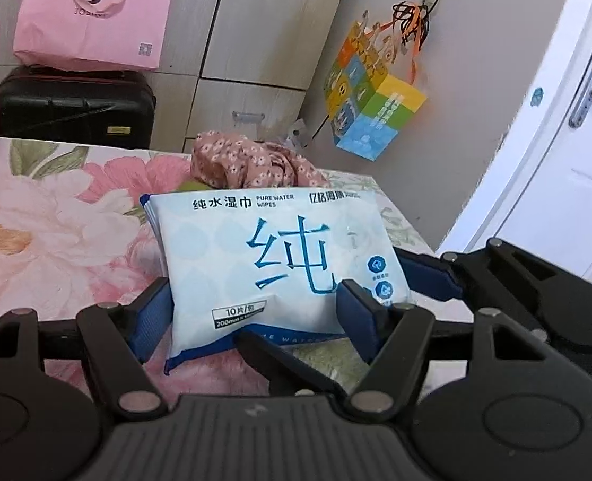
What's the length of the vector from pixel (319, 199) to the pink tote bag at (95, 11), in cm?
71.0 cm
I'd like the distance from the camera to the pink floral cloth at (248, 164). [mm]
Roughly 263 mm from the viewpoint.
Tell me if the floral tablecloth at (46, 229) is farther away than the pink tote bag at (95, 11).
No
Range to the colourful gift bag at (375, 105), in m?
Roughly 0.716 m from the viewpoint.
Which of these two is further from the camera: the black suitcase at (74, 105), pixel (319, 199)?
My answer is the black suitcase at (74, 105).
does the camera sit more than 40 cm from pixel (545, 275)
No
